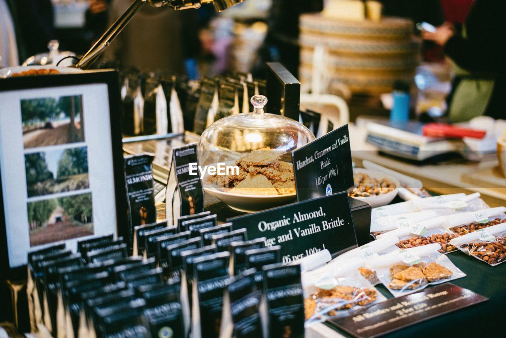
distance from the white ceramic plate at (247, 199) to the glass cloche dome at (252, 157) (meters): 0.13
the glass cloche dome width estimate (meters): 0.27
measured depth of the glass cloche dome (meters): 1.86
